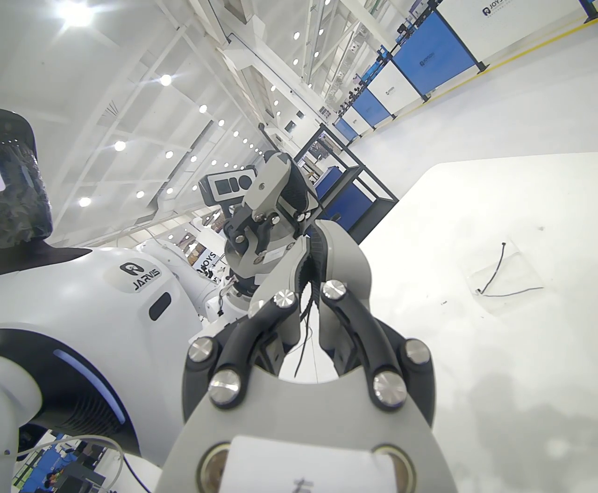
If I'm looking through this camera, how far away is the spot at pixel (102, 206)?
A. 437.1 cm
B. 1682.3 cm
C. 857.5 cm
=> A
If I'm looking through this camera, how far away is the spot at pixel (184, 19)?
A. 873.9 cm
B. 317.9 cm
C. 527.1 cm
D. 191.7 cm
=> B
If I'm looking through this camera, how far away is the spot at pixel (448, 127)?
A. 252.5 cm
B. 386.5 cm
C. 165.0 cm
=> A
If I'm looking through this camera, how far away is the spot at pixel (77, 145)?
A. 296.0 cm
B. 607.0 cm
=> A
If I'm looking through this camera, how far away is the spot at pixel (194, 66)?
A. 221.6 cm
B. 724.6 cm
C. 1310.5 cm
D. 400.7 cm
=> D
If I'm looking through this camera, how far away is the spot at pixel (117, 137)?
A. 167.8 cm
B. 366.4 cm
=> B
